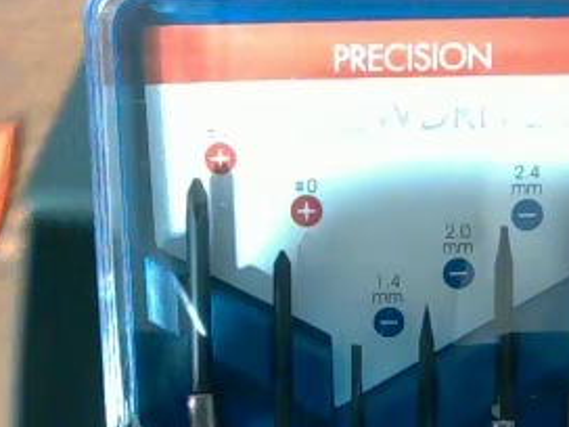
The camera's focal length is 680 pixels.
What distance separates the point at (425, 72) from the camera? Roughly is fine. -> It's about 8 cm away.
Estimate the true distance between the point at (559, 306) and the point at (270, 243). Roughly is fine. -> Close to 3 cm.
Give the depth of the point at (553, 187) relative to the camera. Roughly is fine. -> Looks like 7 cm.
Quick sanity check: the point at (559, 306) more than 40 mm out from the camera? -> yep
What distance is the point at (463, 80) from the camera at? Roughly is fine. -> I'd estimate 8 cm.
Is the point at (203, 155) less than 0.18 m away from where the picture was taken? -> yep
